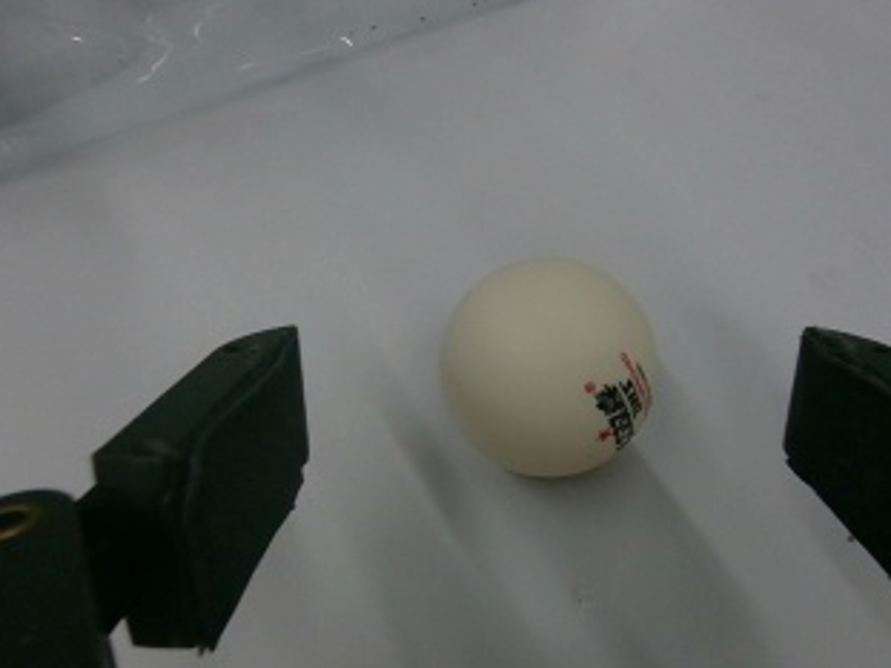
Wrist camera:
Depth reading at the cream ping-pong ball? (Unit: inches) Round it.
4 inches
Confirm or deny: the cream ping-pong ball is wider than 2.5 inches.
no
